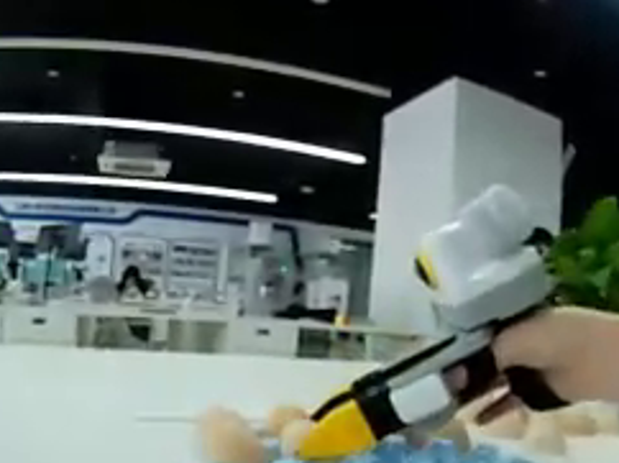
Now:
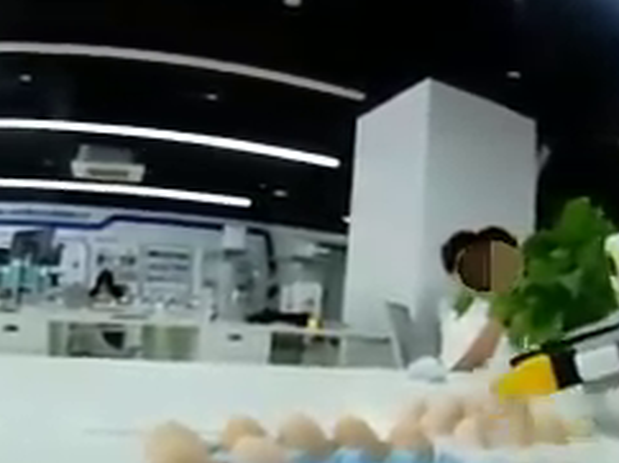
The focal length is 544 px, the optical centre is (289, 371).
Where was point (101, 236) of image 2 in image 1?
[126, 231]
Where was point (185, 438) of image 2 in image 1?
[234, 423]
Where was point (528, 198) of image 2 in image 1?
[554, 197]
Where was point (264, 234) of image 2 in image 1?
[290, 230]
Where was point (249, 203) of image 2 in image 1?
[275, 199]
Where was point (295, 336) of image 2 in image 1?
[322, 332]
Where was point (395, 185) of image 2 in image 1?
[421, 183]
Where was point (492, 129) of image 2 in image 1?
[518, 128]
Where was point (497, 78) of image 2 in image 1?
[524, 76]
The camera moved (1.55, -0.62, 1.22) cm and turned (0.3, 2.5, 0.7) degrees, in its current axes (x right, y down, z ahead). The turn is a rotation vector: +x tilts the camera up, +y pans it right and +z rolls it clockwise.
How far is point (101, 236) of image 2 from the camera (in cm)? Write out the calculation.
Same point in image 1: (126, 231)
Lens distortion: too large to triangulate
Estimated depth ≈ 537.1 cm
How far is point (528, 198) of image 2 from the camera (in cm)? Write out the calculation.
Same point in image 1: (554, 197)
Lens distortion: too large to triangulate
Estimated depth ≈ 367.1 cm
